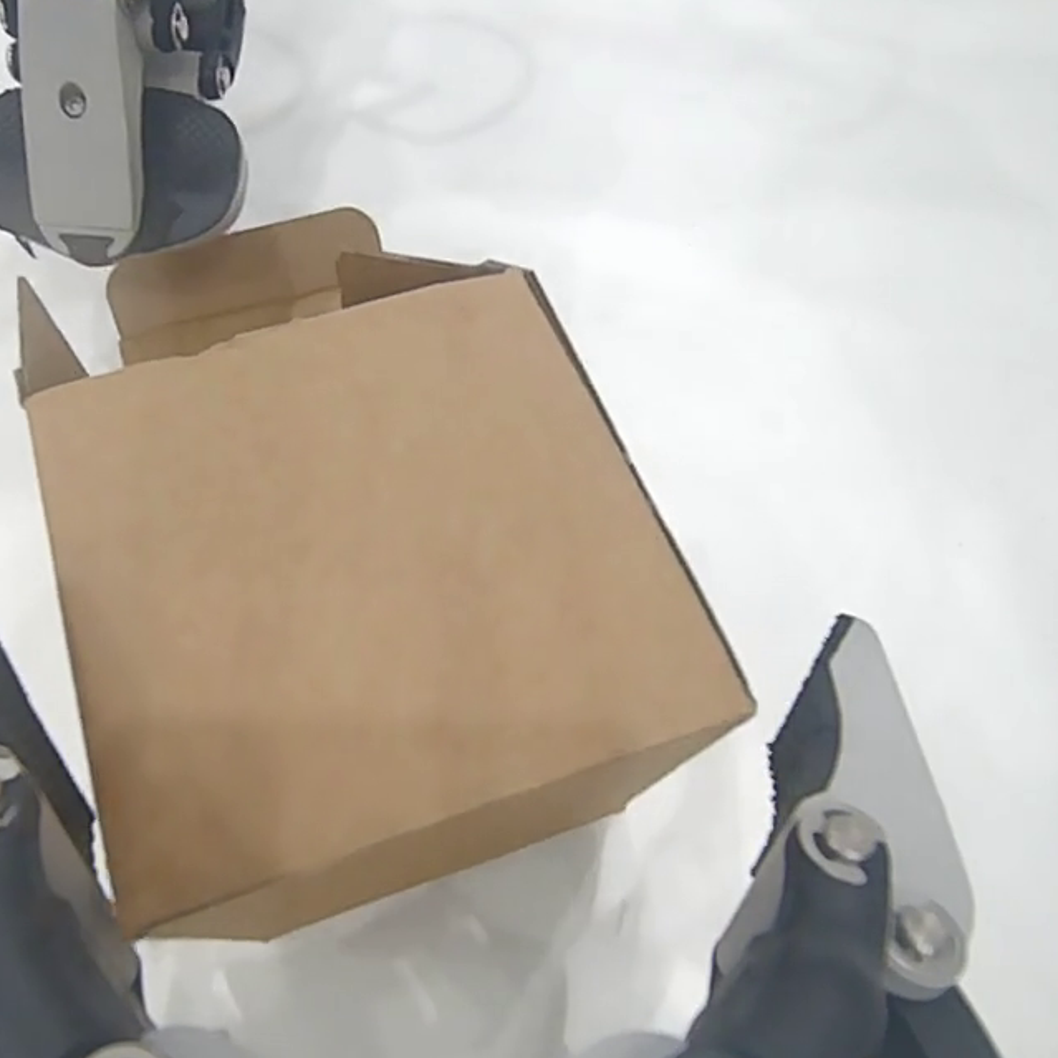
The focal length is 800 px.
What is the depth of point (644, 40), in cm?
28.6
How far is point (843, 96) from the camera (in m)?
0.27
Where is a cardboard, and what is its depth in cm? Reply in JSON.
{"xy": [389, 625], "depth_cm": 10.0}
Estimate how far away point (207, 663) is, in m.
0.10
